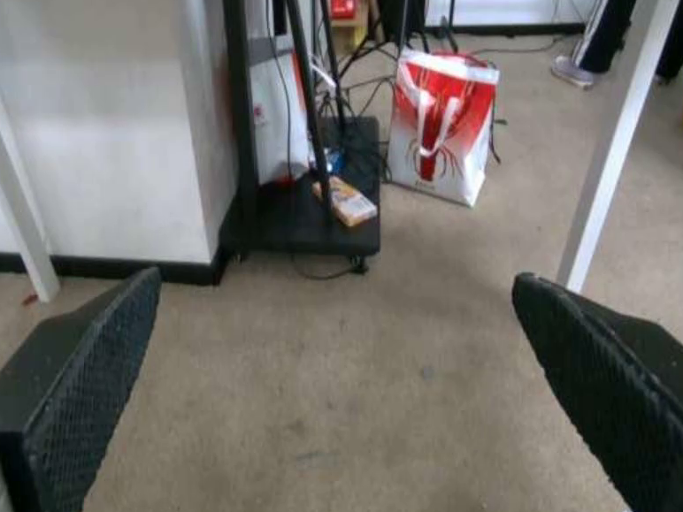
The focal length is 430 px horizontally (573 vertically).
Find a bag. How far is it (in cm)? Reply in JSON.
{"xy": [445, 92], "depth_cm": 120.0}
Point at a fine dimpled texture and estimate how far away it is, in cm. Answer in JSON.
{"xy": [640, 397], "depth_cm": 7.7}
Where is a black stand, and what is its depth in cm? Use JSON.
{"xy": [283, 218], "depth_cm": 114.2}
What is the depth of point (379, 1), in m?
2.550
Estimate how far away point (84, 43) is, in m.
0.873
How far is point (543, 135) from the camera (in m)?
1.607
